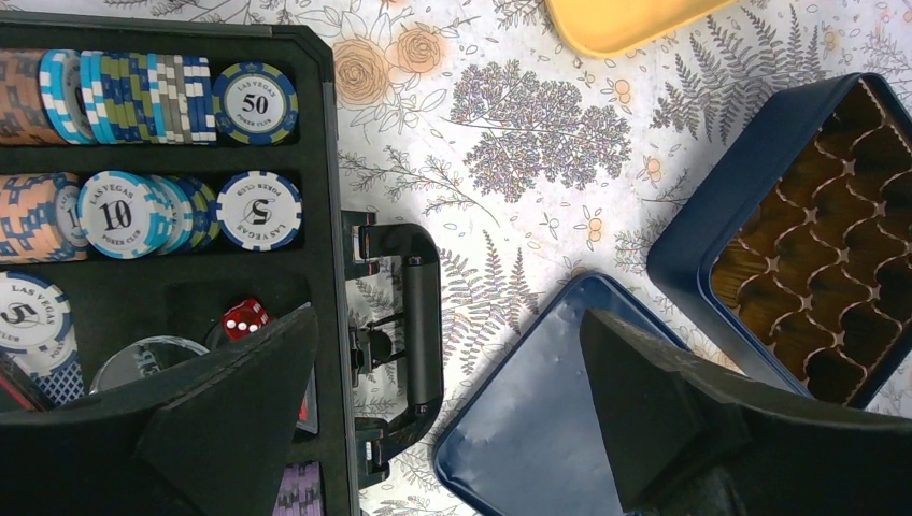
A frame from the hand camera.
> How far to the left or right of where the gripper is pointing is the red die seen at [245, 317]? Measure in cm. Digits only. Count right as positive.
-10.5
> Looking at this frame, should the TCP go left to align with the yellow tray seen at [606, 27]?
No.
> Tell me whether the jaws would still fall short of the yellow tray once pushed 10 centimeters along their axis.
Yes.
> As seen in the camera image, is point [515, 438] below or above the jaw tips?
Below.
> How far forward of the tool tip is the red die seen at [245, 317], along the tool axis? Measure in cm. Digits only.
4.6
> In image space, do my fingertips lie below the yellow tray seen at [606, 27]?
Yes.
